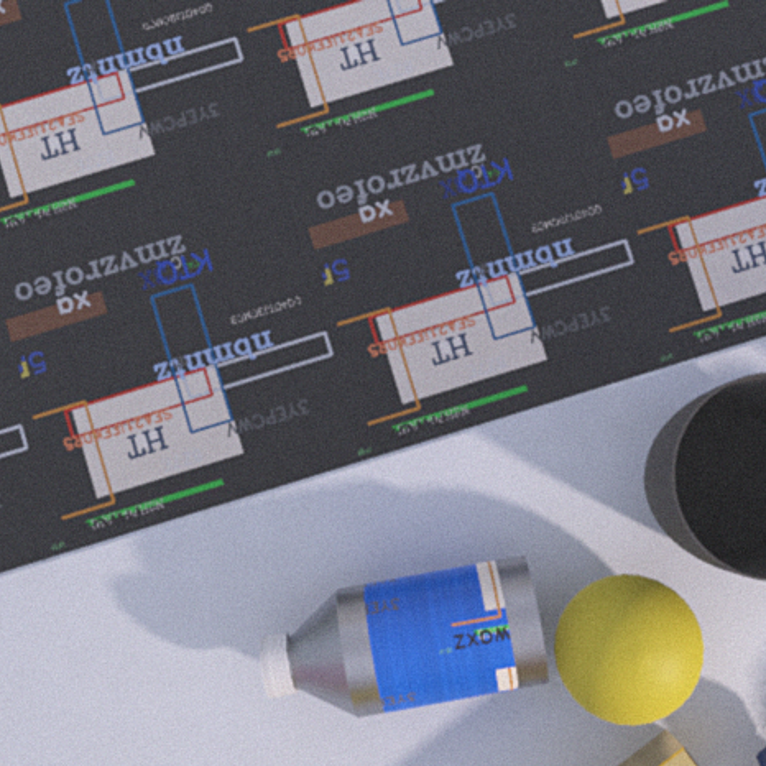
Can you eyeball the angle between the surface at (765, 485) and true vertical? 90°.
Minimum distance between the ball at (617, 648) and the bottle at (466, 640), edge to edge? 0.2 inches.
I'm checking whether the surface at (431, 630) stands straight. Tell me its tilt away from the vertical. 78°.
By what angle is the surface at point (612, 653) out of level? 22°.
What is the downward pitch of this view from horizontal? 84°.
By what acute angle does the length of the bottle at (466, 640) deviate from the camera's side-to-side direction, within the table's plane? 10°.
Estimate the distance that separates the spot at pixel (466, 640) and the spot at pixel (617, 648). 2.8 inches.
